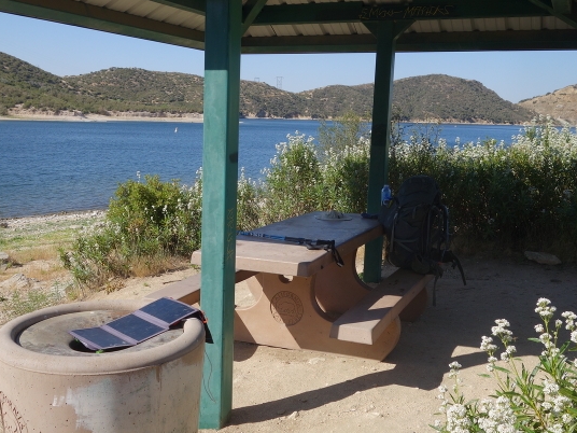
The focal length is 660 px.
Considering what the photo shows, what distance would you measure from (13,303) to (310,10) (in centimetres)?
497

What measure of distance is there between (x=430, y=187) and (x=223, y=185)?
3.05 meters

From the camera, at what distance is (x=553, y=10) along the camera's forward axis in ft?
17.2

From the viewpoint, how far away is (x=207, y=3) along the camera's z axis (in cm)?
363

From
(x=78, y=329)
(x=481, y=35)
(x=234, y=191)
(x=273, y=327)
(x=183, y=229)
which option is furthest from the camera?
(x=183, y=229)

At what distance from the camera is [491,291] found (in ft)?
23.9

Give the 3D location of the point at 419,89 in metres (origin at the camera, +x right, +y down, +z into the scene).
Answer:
(13.32, -12.94, 69.11)

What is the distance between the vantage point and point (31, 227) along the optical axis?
57.3 ft

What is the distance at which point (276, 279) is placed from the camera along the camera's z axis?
534 cm

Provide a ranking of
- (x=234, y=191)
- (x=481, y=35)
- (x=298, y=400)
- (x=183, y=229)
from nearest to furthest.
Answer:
1. (x=234, y=191)
2. (x=298, y=400)
3. (x=481, y=35)
4. (x=183, y=229)

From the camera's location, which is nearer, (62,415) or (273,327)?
(62,415)

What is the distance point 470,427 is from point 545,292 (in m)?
5.29

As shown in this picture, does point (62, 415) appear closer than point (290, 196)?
Yes

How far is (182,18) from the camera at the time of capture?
6546 mm

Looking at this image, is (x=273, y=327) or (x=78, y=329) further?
(x=273, y=327)

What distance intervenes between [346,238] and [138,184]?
4431 millimetres

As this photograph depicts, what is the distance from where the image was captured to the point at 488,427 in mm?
2116

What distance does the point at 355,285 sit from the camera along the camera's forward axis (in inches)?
237

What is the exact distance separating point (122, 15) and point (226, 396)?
11.1 ft

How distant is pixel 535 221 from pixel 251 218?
390cm

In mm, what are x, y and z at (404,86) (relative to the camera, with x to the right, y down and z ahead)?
(11994, -13511, 70269)

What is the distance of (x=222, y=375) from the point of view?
3.96 meters

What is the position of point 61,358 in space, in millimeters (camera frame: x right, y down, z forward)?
(-816, 510, 2339)
